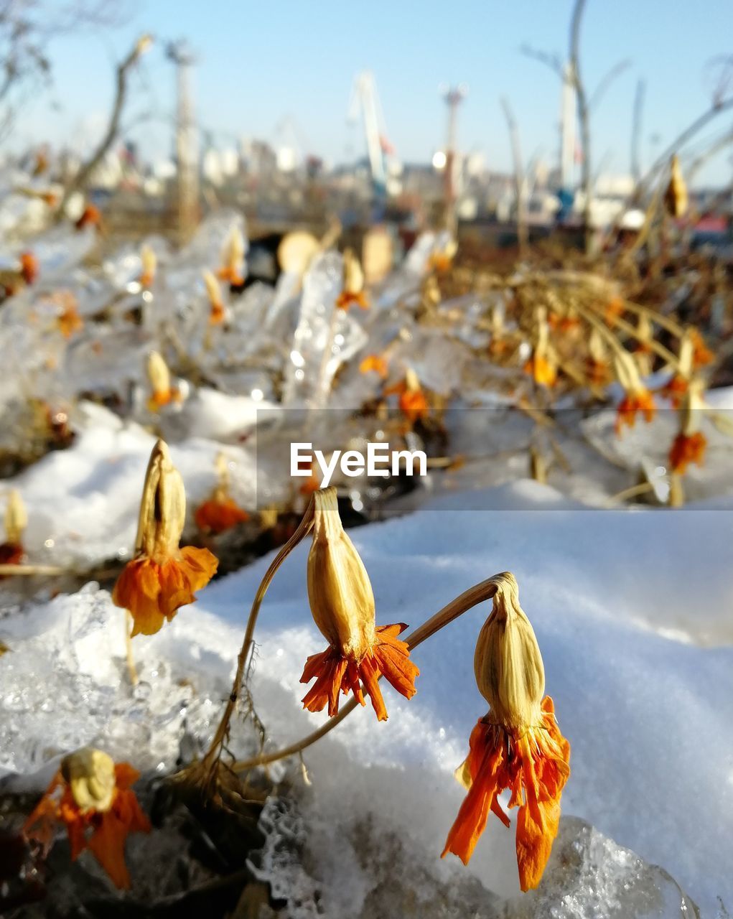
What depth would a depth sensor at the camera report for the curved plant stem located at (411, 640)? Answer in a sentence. The curved plant stem located at (411, 640) appears at a camera distance of 15.7 cm.
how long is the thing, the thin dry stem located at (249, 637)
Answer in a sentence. In real life, the thin dry stem located at (249, 637) is about 4.3 cm long.
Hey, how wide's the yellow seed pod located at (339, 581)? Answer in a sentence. The true width of the yellow seed pod located at (339, 581) is 0.8 cm.
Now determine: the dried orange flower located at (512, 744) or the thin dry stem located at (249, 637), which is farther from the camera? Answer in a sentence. Between the dried orange flower located at (512, 744) and the thin dry stem located at (249, 637), the greater distance from the camera belongs to the thin dry stem.
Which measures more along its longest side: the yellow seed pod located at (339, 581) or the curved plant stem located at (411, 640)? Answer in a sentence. If the yellow seed pod located at (339, 581) and the curved plant stem located at (411, 640) were placed side by side, the bigger would be the curved plant stem.
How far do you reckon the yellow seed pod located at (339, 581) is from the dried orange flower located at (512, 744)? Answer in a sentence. The segment joining the yellow seed pod located at (339, 581) and the dried orange flower located at (512, 744) has a length of 3.0 cm.
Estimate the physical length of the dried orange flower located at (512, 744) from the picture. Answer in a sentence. The estimated length of the dried orange flower located at (512, 744) is 4.0 cm.
